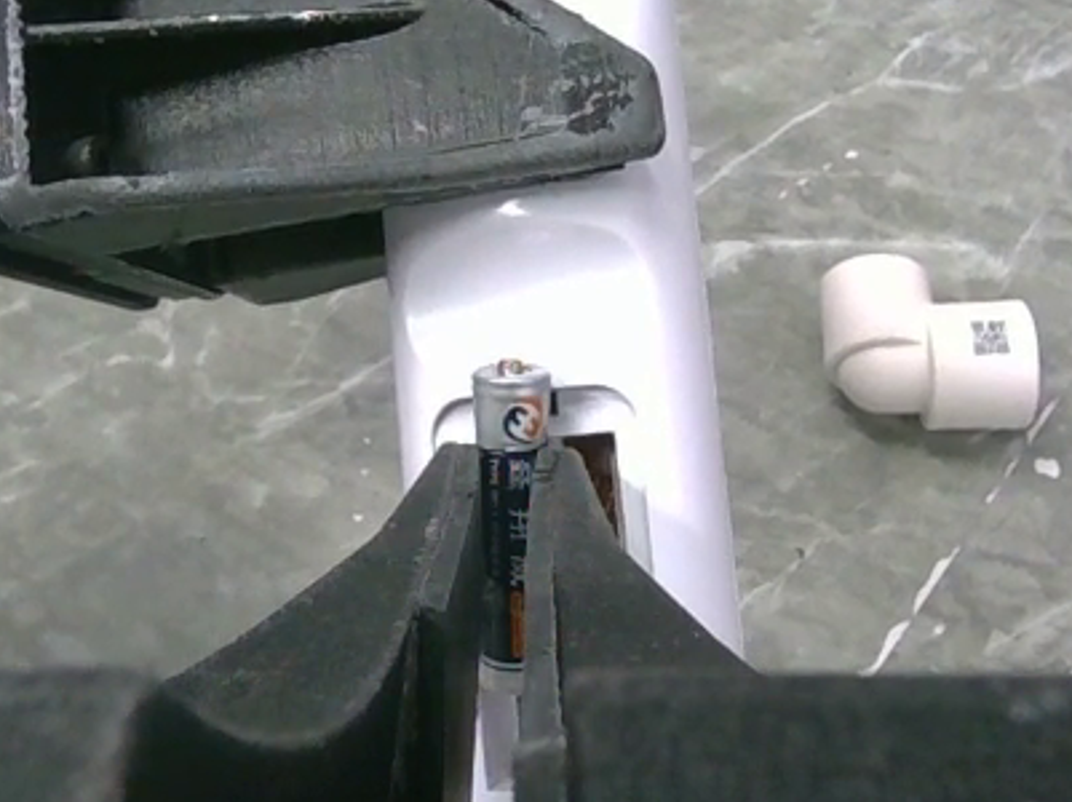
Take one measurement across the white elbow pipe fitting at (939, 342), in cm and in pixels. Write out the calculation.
Actual span ≈ 5.9 cm
Edges: (824, 342), (1038, 342)
Span in the image = 1038 − 824 = 214 px
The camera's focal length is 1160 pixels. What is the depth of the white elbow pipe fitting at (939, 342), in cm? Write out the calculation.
Distance = focal length × actual span / span in the image = 1160 × 5.9 / 214 = 32.0 cm
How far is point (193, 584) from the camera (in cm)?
35.7
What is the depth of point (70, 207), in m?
0.14
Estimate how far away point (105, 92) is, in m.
0.15
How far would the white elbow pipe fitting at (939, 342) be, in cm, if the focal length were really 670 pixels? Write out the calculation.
Distance = focal length × actual span / span in the image = 670 × 5.9 / 214 = 18.5 cm
